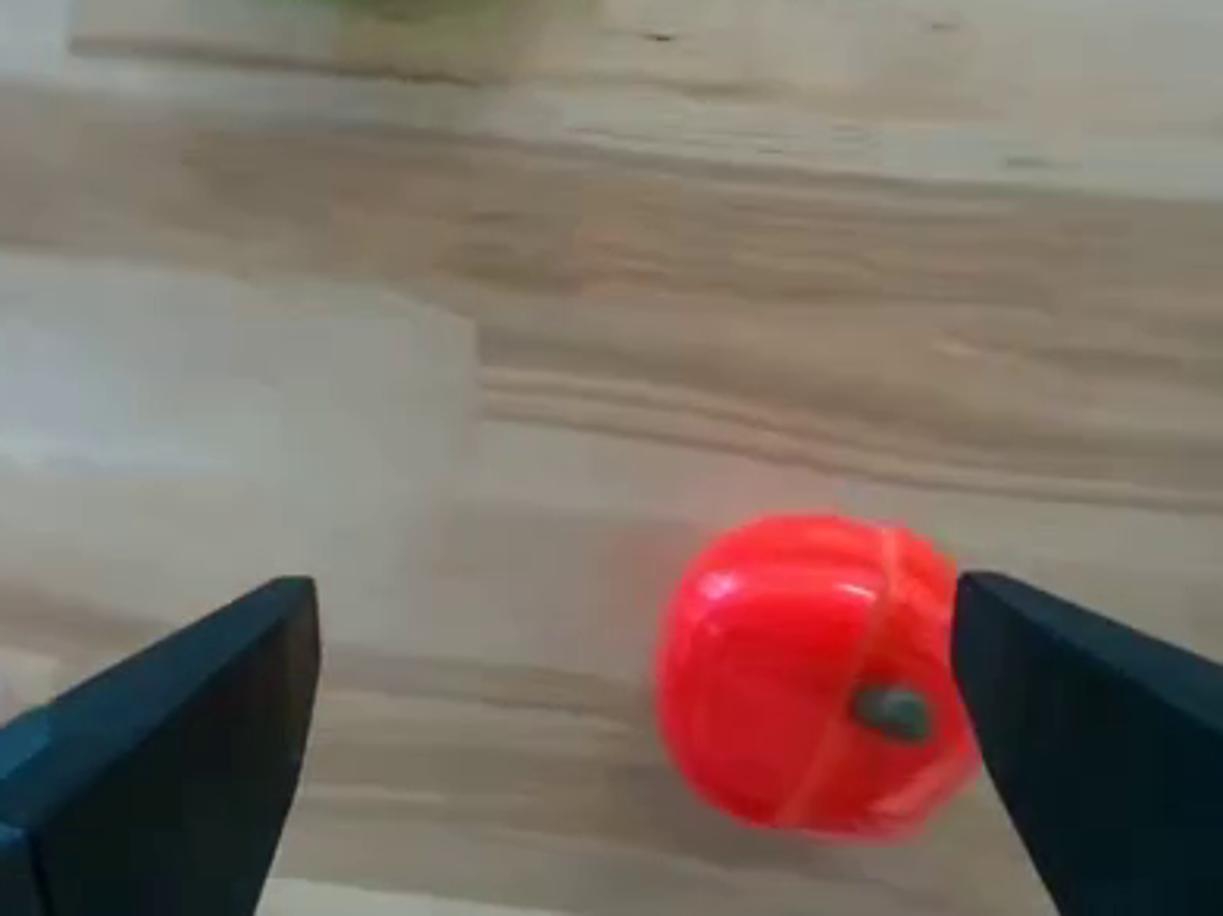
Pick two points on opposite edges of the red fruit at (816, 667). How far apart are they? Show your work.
Physical size ≈ 5.2 cm
Endpoints: (816, 517), (816, 833)
Size in pixels = 833 − 517 = 316 px
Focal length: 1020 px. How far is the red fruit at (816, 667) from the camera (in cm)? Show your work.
Depth = focal length × physical size ÷ size in pixels = 1020 × 5.2 ÷ 316 = 16.8 cm
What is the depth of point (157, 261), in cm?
22.5
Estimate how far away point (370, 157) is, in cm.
22.2
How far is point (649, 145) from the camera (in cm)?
21.9
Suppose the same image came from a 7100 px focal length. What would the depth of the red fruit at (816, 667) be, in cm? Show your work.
Depth = focal length × physical size ÷ size in pixels = 7100 × 5.2 ÷ 316 = 116.8 cm
